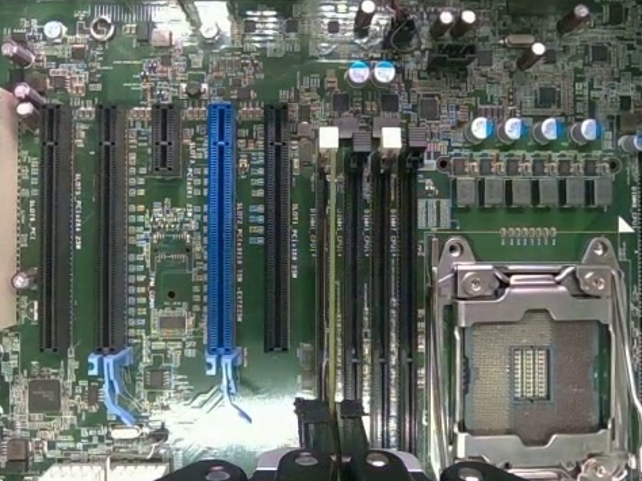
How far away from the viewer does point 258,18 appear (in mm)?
203

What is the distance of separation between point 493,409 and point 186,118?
162 mm

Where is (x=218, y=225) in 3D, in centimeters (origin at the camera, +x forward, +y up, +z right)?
(19.9, 0.6, -3.8)

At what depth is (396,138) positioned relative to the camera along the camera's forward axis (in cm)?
18.7

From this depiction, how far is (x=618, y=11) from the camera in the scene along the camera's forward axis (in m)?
0.21

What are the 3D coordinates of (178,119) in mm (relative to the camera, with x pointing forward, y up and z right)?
(201, 46, -55)

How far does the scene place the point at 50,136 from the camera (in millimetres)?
196

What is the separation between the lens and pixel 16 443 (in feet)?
0.66

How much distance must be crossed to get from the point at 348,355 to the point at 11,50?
0.17 metres

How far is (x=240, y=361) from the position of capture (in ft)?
0.67

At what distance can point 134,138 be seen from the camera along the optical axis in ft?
0.66

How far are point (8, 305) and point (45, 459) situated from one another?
2.41 inches

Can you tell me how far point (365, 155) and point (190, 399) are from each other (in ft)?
0.37

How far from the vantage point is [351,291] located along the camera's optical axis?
0.21 meters

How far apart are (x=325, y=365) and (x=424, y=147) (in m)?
0.09

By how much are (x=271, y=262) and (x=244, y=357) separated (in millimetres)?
38

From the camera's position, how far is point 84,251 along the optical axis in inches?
7.91

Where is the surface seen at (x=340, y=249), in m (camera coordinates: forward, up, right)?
(0.205, -0.003, 0.007)
